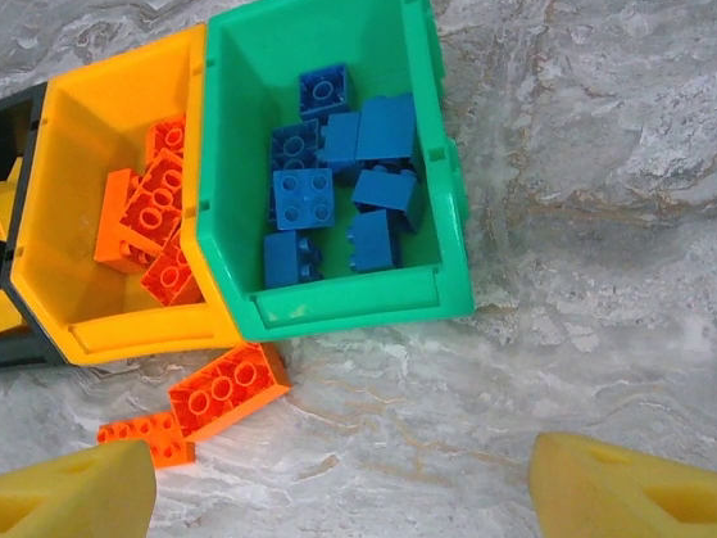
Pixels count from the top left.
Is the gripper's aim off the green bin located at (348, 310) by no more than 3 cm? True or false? False.
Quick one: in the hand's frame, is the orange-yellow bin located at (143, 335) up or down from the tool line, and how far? Down 8.1 cm.
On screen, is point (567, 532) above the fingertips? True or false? False.
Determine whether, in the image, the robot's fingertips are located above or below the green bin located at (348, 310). Below.
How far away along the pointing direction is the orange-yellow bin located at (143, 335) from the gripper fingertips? Approximately 17.1 cm.
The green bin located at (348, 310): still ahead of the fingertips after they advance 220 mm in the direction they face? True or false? False.
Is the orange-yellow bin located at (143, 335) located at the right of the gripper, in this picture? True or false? False.
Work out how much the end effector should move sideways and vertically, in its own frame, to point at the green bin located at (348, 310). Right 0.5 cm, down 5.0 cm.
